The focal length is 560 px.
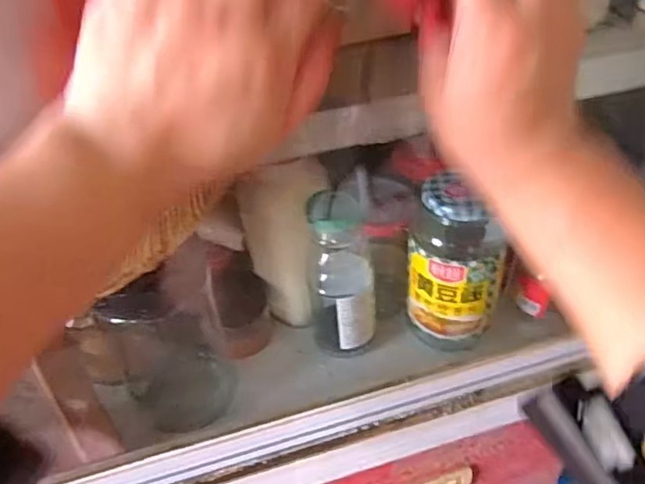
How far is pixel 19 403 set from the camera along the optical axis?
449 mm

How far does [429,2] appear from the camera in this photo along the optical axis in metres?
0.239

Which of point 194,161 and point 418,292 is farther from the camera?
point 418,292

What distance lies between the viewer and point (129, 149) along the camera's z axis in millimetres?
220

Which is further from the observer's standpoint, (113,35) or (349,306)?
(349,306)

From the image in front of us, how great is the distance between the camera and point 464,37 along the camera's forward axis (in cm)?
24.1

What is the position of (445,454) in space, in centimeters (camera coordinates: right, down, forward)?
(13.1, 22.6, 59.7)

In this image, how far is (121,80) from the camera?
22.0 centimetres

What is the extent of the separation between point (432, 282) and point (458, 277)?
0.079ft

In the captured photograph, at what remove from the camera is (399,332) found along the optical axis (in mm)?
553

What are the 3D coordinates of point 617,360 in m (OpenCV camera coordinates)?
(0.129, 0.052, 0.245)

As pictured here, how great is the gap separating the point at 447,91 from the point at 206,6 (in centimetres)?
11.4

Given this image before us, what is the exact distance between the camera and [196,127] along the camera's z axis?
225mm

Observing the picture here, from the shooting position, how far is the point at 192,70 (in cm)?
21.7

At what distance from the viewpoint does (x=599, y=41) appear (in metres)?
0.455

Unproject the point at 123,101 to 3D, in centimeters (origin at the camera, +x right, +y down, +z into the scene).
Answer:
(-7.8, -5.5, 22.0)

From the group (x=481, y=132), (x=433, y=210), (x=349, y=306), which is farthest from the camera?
(x=349, y=306)

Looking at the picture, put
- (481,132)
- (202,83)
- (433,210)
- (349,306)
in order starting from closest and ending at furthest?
1. (202,83)
2. (481,132)
3. (433,210)
4. (349,306)

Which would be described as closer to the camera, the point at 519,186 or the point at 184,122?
the point at 184,122

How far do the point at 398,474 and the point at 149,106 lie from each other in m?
0.499

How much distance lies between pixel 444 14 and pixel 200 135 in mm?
117

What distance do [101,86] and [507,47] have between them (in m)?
0.167

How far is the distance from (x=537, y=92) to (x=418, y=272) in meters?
0.267
